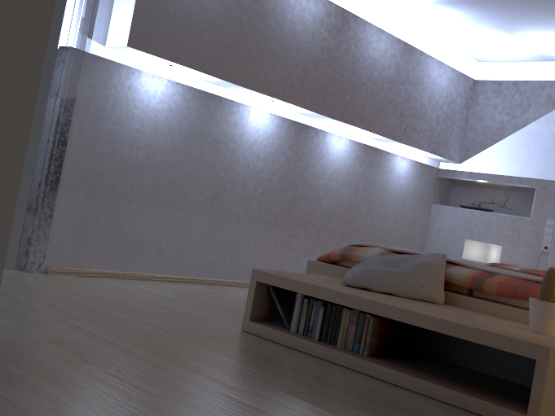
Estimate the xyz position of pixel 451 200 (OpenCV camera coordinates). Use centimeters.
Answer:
(176, -7, 730)

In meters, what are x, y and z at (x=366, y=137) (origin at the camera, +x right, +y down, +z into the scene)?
(0.77, -0.61, 6.20)

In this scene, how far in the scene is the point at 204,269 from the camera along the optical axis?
508cm

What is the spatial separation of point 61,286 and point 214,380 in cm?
168

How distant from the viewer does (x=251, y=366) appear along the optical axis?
2.75 metres

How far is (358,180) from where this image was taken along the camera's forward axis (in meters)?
6.19

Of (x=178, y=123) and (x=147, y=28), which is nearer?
(x=147, y=28)

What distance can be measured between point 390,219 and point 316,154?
1236 millimetres

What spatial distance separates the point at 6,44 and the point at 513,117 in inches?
230

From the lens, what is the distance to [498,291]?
3.40 meters

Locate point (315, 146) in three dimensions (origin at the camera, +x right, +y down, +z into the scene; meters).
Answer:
(0.31, -0.49, 5.75)

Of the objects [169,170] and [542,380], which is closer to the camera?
[542,380]

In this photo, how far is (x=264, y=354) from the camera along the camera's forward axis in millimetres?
3028

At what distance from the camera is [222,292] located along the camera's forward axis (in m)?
4.83

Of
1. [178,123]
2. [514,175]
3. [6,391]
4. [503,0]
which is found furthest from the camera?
[514,175]

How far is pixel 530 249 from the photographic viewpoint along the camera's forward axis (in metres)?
6.36

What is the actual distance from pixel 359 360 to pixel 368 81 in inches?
127

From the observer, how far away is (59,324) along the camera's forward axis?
290cm

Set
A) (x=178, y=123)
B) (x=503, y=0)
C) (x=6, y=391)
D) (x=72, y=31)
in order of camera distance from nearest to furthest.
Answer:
1. (x=6, y=391)
2. (x=72, y=31)
3. (x=178, y=123)
4. (x=503, y=0)

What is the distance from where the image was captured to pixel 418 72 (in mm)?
6248

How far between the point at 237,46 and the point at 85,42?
102cm

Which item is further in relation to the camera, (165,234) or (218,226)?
(218,226)

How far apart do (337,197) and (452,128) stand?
1515 mm
